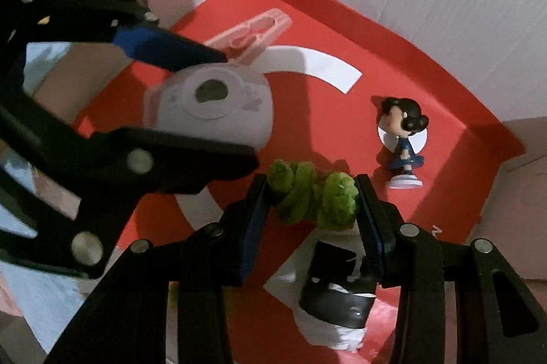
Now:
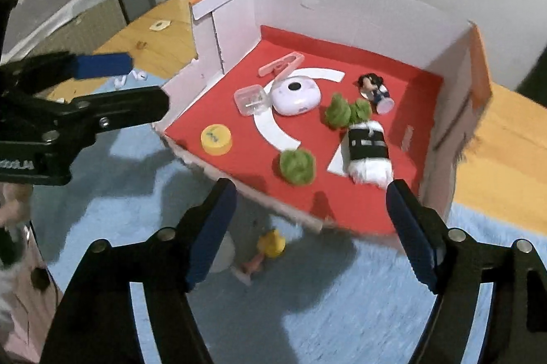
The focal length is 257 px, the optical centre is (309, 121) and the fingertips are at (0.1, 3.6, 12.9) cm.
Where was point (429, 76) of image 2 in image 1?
[503, 134]
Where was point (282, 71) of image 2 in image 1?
[244, 51]
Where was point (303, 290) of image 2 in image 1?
out of view
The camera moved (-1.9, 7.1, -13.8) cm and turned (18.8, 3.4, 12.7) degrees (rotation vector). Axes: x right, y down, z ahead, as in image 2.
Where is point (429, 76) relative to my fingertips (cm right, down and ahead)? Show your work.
Match in image 1: (503, 134)
Lens distortion: noticeable, but triangulation still works here
Corrected for the turn = (503, 134) rotated by (-18.8, -3.4, -12.7) degrees = (495, 177)
Parallax in y = 177 - 76 = 101 px
Pixels from centre = 177 - 121 = 56 px
Depth = (focal length × move down - pixels from centre × move ahead) / parallax = (257 × 7.1 - 56 × (-13.8)) / 101 = (1824.7 - (-772.8)) / 101 = 2597.5 / 101 = 25.7 cm
Right of the camera ≈ 13.2 cm
Down from the camera ≈ -4.9 cm
Offset = (right, down, depth) - fingertips = (13.2, -4.9, 25.7) - (0.1, 3.6, 12.9) = (13.1, -8.5, 12.8) cm
Between the fingers? no
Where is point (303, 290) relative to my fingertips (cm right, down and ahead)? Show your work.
Match in image 1: out of view, so can't triangulate
Depth ≈ 14.8 cm
Right of the camera ≈ -0.4 cm
Down from the camera ≈ 11.5 cm
Offset = (right, down, depth) - fingertips = (-0.4, 11.5, 14.8) - (0.1, 3.6, 12.9) = (-0.5, 7.9, 1.9) cm
Between the fingers? no
